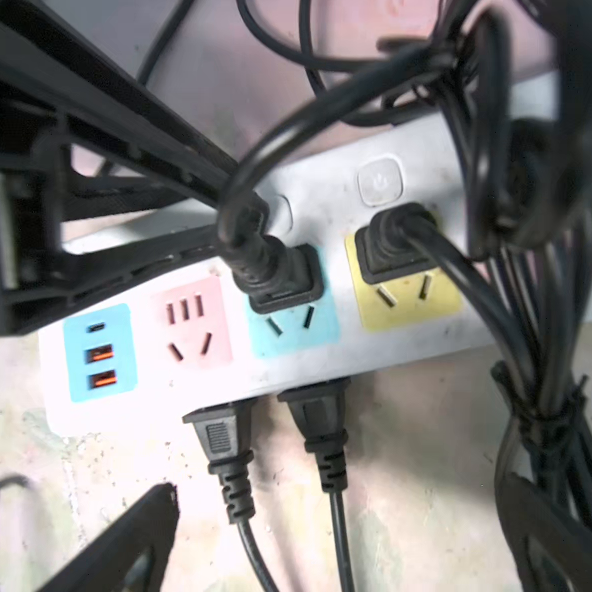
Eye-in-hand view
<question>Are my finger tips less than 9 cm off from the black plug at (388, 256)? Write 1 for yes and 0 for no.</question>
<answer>1</answer>
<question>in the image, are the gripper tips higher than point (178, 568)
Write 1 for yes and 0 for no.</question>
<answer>1</answer>
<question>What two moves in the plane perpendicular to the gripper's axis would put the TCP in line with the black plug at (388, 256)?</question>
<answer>1.8 cm to the right; 5.1 cm up</answer>
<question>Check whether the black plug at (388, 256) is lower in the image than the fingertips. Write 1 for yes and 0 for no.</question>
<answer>0</answer>
